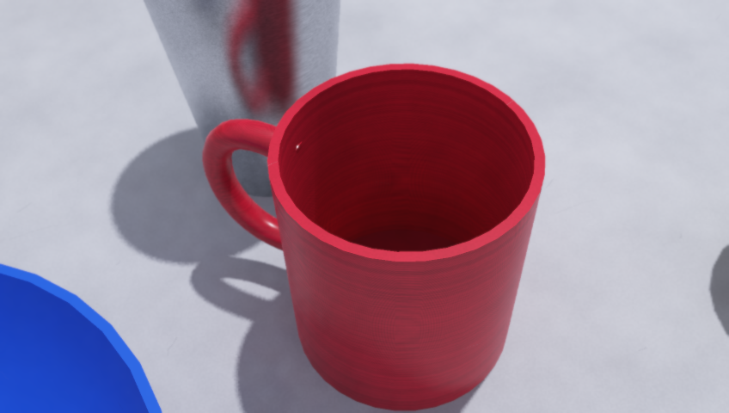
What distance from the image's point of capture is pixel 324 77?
27.3 centimetres

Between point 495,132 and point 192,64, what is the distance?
0.11 m

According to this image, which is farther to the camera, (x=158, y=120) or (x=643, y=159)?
(x=158, y=120)

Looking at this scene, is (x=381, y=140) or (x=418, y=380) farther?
(x=381, y=140)

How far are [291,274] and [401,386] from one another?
0.05m

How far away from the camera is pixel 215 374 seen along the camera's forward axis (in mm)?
255

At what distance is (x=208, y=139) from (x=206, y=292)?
0.07 m

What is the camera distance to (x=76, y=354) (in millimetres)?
214

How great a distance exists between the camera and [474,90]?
225 millimetres

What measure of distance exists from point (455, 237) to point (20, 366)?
15.8 centimetres

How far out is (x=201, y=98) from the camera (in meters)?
0.27

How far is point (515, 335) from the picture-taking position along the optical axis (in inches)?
10.31

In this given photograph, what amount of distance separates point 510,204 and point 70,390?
14.9 cm

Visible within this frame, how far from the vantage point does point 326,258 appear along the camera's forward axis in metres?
0.19

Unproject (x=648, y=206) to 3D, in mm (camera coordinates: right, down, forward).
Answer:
(117, 0, 300)

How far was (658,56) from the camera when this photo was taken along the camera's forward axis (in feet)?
1.19

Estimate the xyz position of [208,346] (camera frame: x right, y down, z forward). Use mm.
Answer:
(-56, 51, 262)

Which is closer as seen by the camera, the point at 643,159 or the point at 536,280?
the point at 536,280

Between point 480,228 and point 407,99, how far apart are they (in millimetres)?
58

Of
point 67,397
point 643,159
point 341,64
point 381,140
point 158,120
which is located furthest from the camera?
point 341,64

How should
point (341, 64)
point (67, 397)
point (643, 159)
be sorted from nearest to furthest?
point (67, 397) → point (643, 159) → point (341, 64)

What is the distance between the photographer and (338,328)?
0.706ft

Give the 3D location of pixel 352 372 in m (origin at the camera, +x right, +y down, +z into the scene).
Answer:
(-0.004, 0.053, 0.232)
